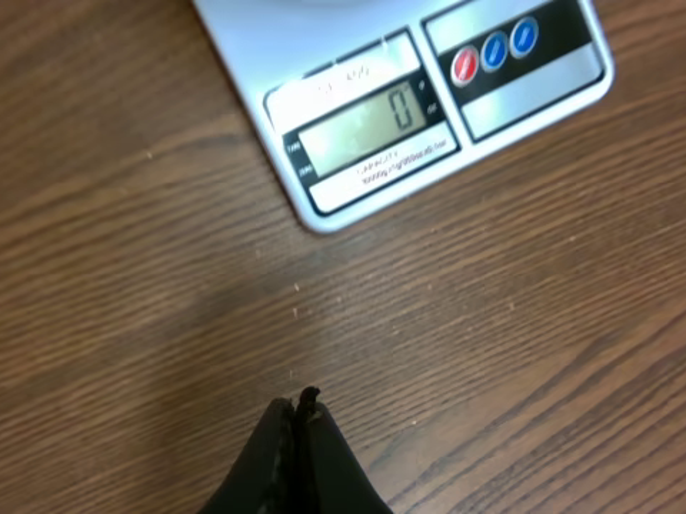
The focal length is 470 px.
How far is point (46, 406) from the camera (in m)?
0.201
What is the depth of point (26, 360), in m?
0.201
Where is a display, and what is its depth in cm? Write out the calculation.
Position in the image: (385, 116)
Edge pixels: (309, 156), (418, 101)
Apparent size = √((418 - 309)² + (156 - 101)²) = 122 px
True size ≈ 5.1 cm
Depth = focal length · true size / apparent size = 470 · 5.1 / 122 = 19.6 cm
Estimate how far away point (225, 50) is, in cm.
18.6
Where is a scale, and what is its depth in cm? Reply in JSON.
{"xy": [392, 86], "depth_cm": 19.1}
